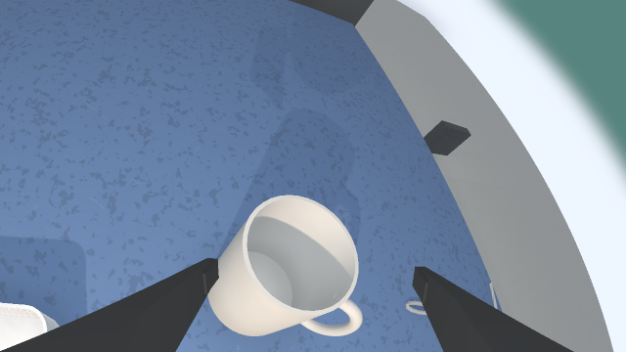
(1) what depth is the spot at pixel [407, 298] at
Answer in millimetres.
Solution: around 368 millimetres
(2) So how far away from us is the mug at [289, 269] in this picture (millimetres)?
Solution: around 299 millimetres
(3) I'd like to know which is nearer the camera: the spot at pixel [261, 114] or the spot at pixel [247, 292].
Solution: the spot at pixel [247, 292]
